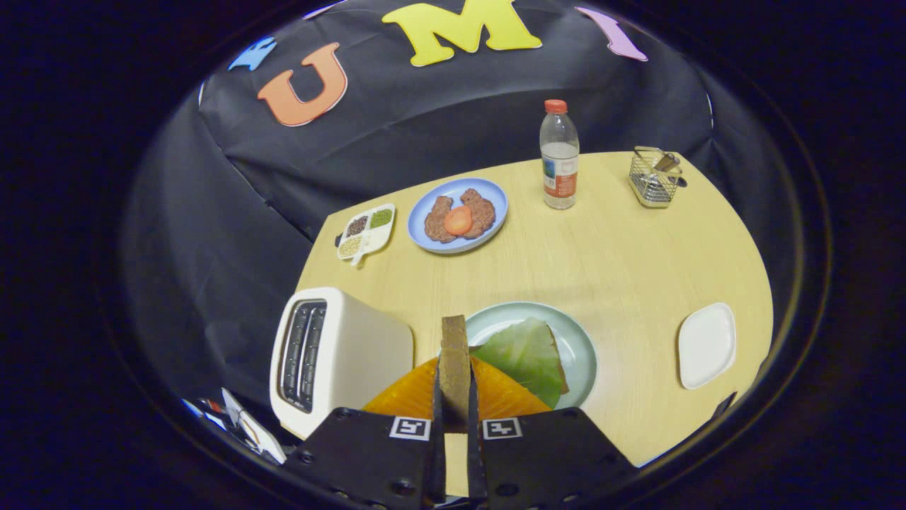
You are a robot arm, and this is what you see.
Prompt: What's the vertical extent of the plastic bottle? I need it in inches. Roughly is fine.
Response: Approx. 9 inches.

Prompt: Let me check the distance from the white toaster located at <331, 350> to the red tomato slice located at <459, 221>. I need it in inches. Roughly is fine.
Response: Approx. 13 inches.

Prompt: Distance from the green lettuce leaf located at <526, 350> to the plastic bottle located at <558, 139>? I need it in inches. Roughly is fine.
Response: Approx. 13 inches.

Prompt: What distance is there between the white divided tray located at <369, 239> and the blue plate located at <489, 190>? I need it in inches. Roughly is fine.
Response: Approx. 11 inches.

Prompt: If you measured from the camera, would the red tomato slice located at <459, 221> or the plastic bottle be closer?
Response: The plastic bottle.

